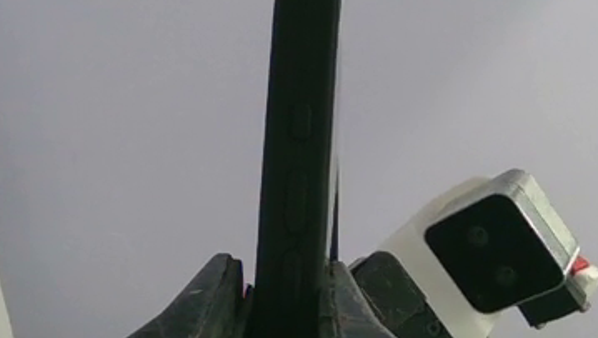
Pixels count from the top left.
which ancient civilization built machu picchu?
the inca
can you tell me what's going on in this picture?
a gripper is holding a slim dark object with side buttons upright against a plain pale background, with part of a white robot arm carrying a boxy camera-like device on the right.
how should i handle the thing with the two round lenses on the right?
hold it by its outer body and keep your fingers off the front so you don't smudge the lenses.
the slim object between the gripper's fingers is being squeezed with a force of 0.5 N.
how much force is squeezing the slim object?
0.5 N
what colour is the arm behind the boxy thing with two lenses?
white
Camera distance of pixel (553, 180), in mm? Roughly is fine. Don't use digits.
eight hundred thirty-nine millimetres
